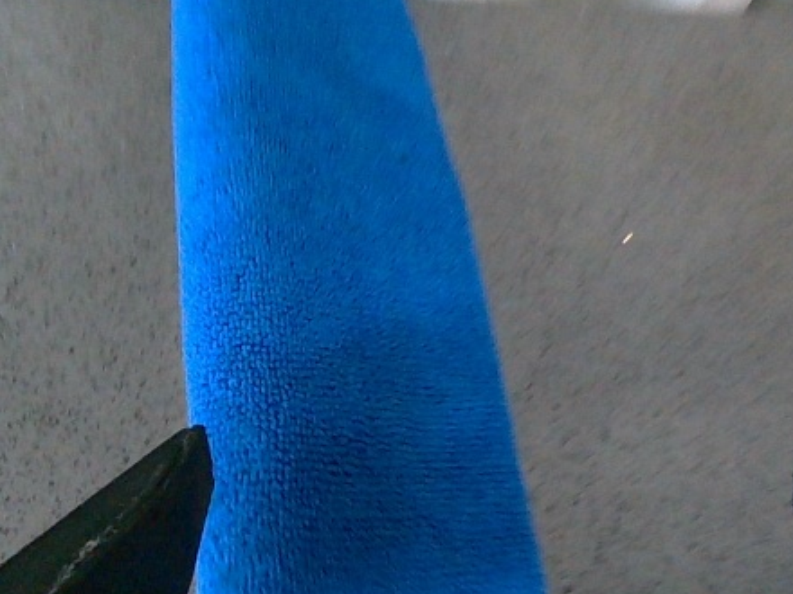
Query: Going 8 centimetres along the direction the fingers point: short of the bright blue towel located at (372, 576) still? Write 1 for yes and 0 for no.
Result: 0
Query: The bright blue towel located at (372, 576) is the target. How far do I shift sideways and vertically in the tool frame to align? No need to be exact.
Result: 2 centimetres left, 7 centimetres down
